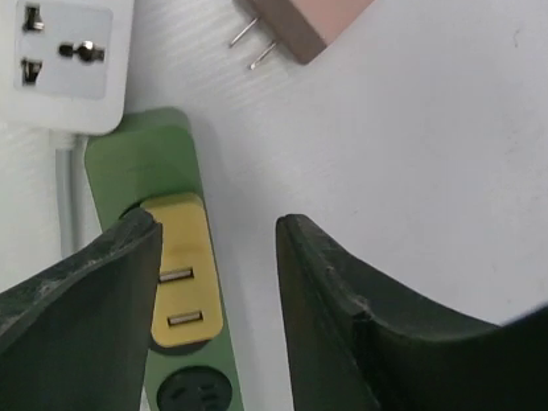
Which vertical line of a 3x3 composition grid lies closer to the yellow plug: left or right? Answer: Left.
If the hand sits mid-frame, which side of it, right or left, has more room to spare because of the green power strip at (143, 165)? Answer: Right.
